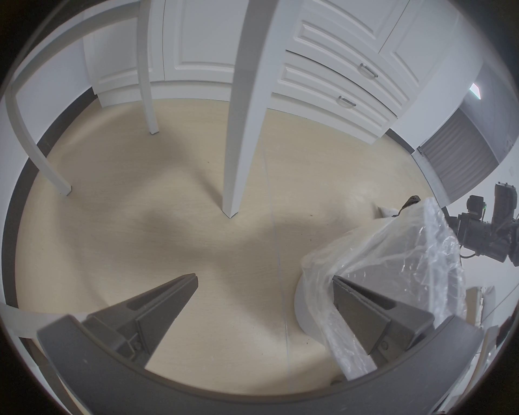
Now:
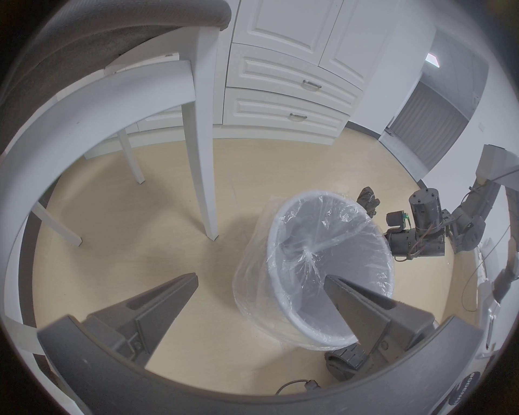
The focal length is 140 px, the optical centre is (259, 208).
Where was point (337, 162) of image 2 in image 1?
[376, 163]
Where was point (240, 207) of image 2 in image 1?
[271, 183]
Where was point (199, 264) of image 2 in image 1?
[206, 246]
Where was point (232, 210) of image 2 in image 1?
[261, 184]
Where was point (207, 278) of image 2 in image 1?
[212, 267]
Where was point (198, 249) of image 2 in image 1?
[207, 225]
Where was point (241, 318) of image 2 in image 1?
[247, 328]
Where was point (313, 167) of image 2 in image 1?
[353, 161]
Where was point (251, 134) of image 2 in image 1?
[291, 108]
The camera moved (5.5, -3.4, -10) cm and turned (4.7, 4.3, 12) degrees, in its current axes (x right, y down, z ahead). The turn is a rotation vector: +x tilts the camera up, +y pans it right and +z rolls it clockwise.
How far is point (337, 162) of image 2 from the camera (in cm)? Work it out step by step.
Same point in image 1: (376, 163)
Lens distortion: too large to triangulate
Depth by eye ≈ 80.9 cm
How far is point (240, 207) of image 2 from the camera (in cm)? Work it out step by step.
Same point in image 1: (271, 183)
Lens distortion: small
With the camera's turn undone = (271, 183) rotated by (-4.7, -4.3, -12) degrees = (256, 194)
Shift in x = 256 - 240 = 16 px
Pixels from centre = 256 - 259 = -3 px
Depth = (focal length · move right - pixels from centre · move ahead) / shift = (140 · 5.5 - (-3) · (-10)) / 16 = (770 - 30) / 16 = 740 / 16 = 46.2 cm
